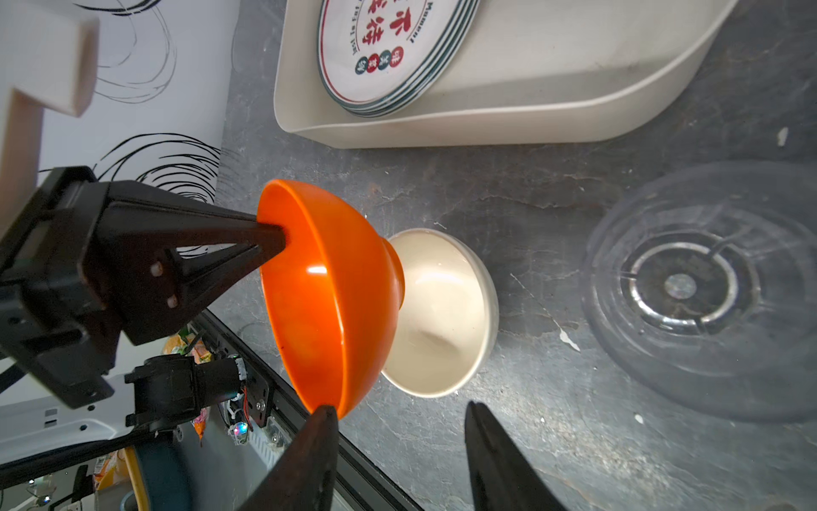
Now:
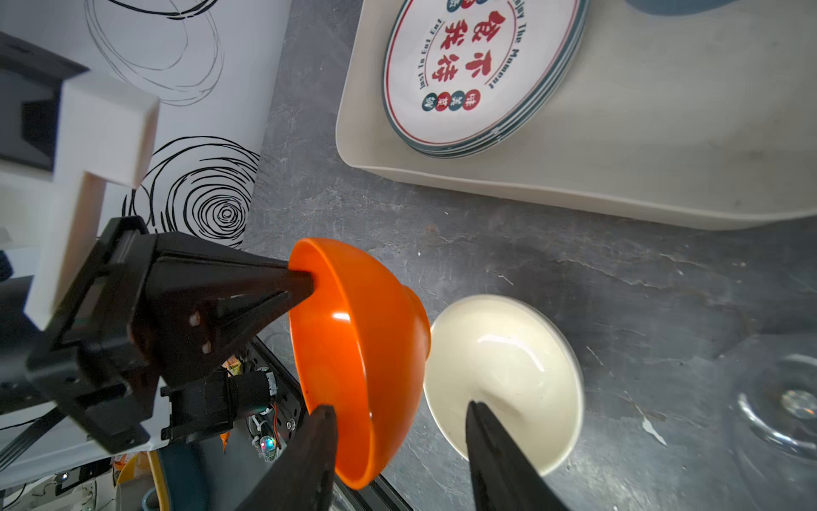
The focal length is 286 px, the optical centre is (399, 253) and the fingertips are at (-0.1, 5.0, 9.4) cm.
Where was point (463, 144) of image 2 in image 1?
[389, 96]
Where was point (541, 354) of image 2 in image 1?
[467, 284]
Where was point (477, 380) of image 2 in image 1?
[418, 322]
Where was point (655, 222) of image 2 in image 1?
[559, 144]
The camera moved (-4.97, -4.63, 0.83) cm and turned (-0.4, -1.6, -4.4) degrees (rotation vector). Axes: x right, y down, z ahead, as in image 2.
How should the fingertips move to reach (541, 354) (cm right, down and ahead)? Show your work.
Match in image 1: (467, 284)
Lens distortion: small
Corrected for the turn = (467, 284) rotated by (0.4, 1.6, 4.4) degrees = (473, 288)
Shift in x = 473 - 541 = -68 px
Pixels from centre = 473 - 399 = 74 px
Depth = (focal length · move right - pixels from centre · move ahead) / shift = (286 · (-4.97) - 74 · 0.83) / (-68) = (-1421.42 - 61.42) / (-68) = -1482.84 / (-68) = 21.8 cm
Right of the camera ≈ 10.9 cm
Down from the camera ≈ 7.3 cm
Offset = (right, down, depth) - fingertips = (10.9, 7.3, 21.8) - (-0.1, 5.0, 9.4) = (11.0, 2.3, 12.4) cm
Between the fingers? no
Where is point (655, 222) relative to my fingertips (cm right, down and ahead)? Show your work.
Match in image 1: (559, 144)
Lens distortion: small
Corrected for the turn = (559, 144) rotated by (0.4, 1.6, 4.4) degrees = (578, 153)
Shift in x = 578 - 655 = -77 px
Pixels from centre = 578 - 399 = 179 px
Depth = (focal length · move right - pixels from centre · move ahead) / shift = (286 · (-4.97) - 179 · 0.83) / (-77) = (-1421.42 - 148.57) / (-77) = -1569.99 / (-77) = 20.4 cm
Right of the camera ≈ 18.3 cm
Down from the camera ≈ -2.0 cm
Offset = (right, down, depth) - fingertips = (18.3, -2.0, 20.4) - (-0.1, 5.0, 9.4) = (18.4, -7.0, 11.0) cm
Between the fingers? no
